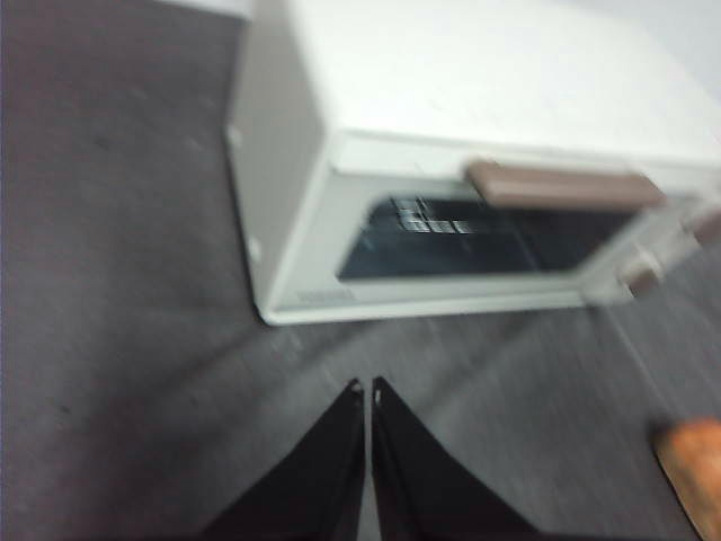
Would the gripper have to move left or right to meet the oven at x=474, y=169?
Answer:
right
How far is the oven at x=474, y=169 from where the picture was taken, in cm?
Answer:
~27.3 cm
